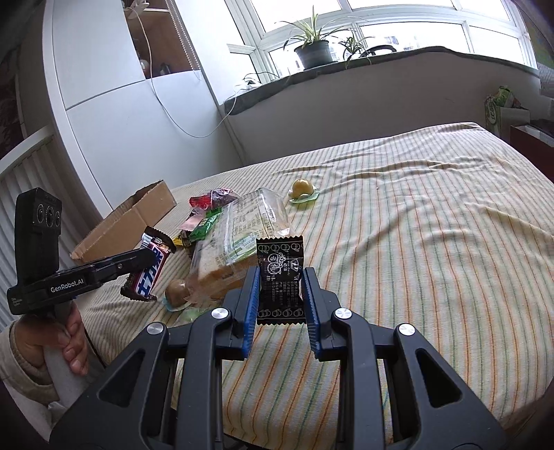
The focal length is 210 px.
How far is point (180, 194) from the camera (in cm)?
47.9
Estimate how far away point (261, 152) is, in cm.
87.1
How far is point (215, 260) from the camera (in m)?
0.153
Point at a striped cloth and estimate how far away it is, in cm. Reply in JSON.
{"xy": [429, 228], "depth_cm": 13.5}
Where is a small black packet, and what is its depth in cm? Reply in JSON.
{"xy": [279, 255], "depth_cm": 12.0}
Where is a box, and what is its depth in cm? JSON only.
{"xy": [120, 232], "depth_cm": 29.7}
